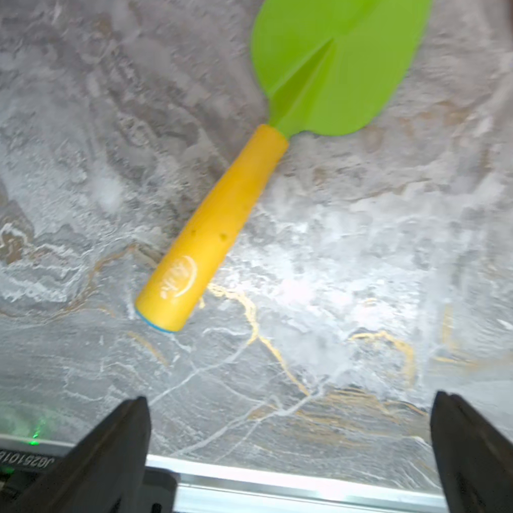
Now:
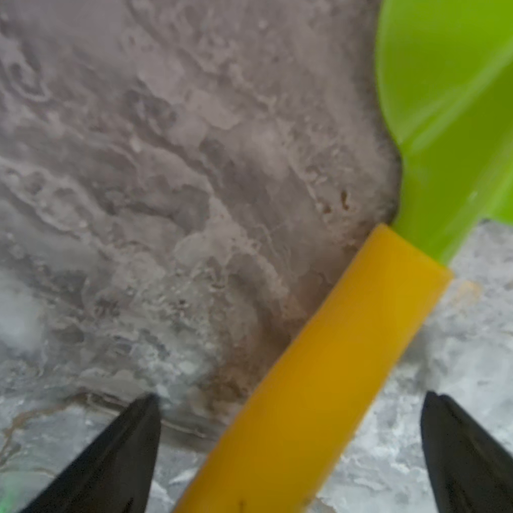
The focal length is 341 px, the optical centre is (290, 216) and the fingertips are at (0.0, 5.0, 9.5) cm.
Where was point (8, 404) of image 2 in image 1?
[95, 252]
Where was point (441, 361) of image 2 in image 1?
[318, 220]
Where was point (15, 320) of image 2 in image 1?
[109, 195]
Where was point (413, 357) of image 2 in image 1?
[302, 217]
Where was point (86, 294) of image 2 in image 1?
[143, 179]
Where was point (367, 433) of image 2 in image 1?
[289, 276]
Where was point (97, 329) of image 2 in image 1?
[146, 200]
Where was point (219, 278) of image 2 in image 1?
[203, 169]
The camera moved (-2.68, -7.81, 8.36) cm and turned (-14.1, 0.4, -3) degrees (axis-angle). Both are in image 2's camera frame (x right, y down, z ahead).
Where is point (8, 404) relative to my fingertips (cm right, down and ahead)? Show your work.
Match in image 1: (95, 252)
Lens distortion: small
With the camera's turn undone = (95, 252) rotated by (14.1, -0.4, 3) degrees = (91, 157)
Parallax in y = 157 - 404 = -247 px
Pixels from centre = 157 - 216 = -59 px
Depth = (focal length × move down - pixels from centre × move ahead) / parallax = (341 × (-7.81) - (-59) × 8.36) / (-247) = (-2663.21 - (-493.24)) / (-247) = -2169.97 / (-247) = 8.8 cm
Right of the camera ≈ -7.3 cm
Down from the camera ≈ 4.6 cm
Offset = (right, down, depth) - fingertips = (-7.3, 4.6, 8.8) - (0.0, 5.0, 9.5) = (-7.3, -0.4, -0.7) cm
Would closing now pinch that exact spot? no
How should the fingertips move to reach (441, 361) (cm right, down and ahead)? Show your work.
Match in image 1: (318, 220)
Lens distortion: small
With the camera's turn undone = (318, 220) rotated by (14.1, -0.4, 3) degrees = (318, 136)
Parallax in y = 136 - 361 = -225 px
Pixels from centre = 136 - 216 = -80 px
Depth = (focal length × move down - pixels from centre × move ahead) / parallax = (341 × (-7.81) - (-80) × 8.36) / (-225) = (-2663.21 - (-668.8)) / (-225) = -1994.41 / (-225) = 8.9 cm
Right of the camera ≈ 3.9 cm
Down from the camera ≈ 3.5 cm
Offset = (right, down, depth) - fingertips = (3.9, 3.5, 8.9) - (0.0, 5.0, 9.5) = (3.9, -1.5, -0.6) cm
Would closing now pinch that exact spot? maybe
